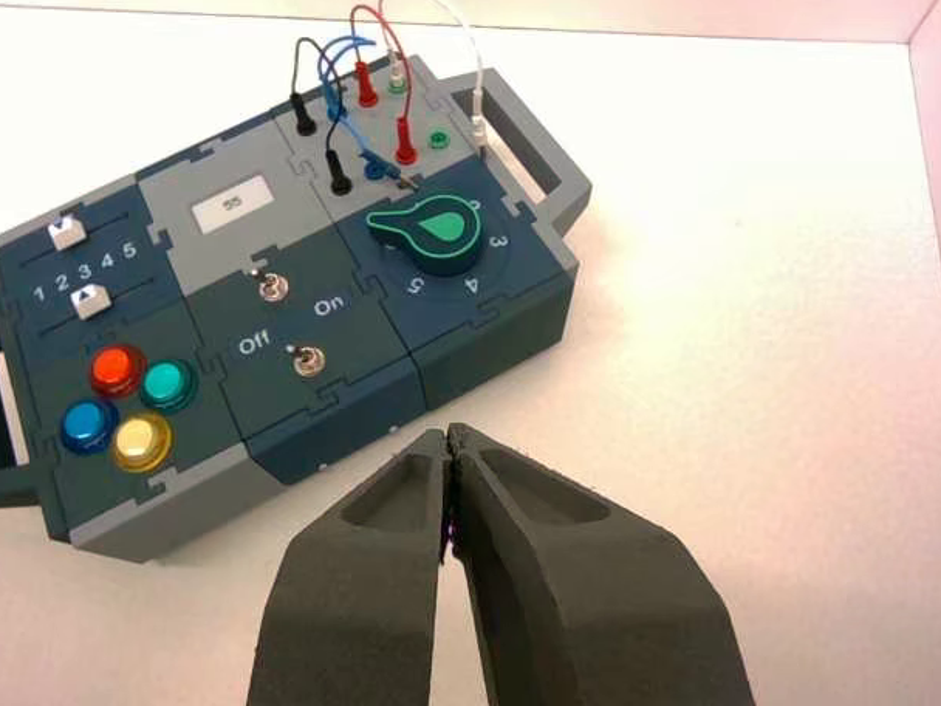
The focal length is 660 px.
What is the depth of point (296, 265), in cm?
38.5
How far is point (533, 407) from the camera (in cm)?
42.2
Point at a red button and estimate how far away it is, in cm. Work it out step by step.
Pixel: (119, 361)
Opposite edges: (92, 371), (143, 371)
Size in the image = 143 - 92 = 51 px
Physical size ≈ 2.7 cm
Distance from the camera = focal length · physical size / size in the image = 660 · 2.7 / 51 = 34.9 cm
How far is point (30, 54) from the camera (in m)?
0.621
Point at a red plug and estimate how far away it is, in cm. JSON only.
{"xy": [361, 67], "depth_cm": 44.1}
